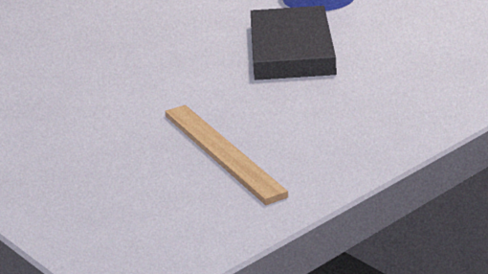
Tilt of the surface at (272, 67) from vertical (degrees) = 0 deg
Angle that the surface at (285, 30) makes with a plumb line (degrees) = 90 deg
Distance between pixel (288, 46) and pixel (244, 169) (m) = 0.156 meters
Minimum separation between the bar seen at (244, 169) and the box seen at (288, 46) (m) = 0.061 meters
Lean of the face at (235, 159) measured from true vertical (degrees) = 90 deg
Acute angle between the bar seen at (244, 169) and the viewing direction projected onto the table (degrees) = 27 deg
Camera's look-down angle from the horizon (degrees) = 28 deg
